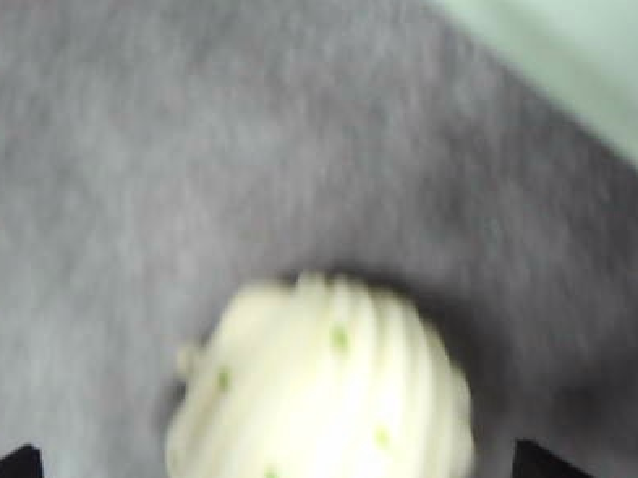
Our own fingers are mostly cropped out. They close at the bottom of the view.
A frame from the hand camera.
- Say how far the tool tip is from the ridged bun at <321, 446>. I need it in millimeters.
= 13
